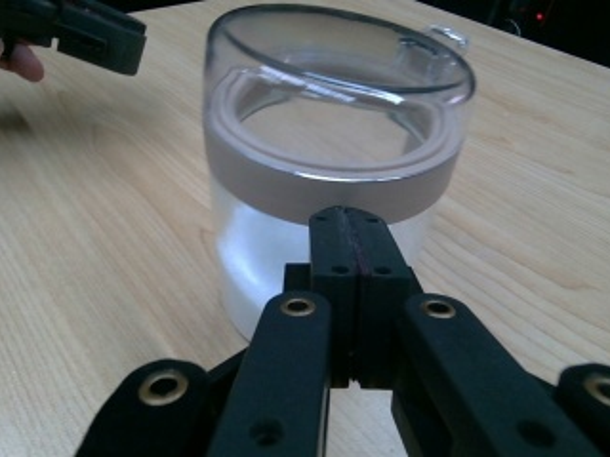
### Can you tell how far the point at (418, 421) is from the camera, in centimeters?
~6.9 cm.

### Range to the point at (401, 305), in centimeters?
~7.6 cm.

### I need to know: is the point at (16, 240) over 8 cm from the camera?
Yep.

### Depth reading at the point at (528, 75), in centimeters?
~39.6 cm.

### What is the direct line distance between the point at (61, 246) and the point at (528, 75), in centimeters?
~41.7 cm.

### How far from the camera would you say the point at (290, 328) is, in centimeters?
~6.7 cm.

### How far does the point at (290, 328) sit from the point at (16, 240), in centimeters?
~19.0 cm.

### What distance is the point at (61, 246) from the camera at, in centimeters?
~19.8 cm.

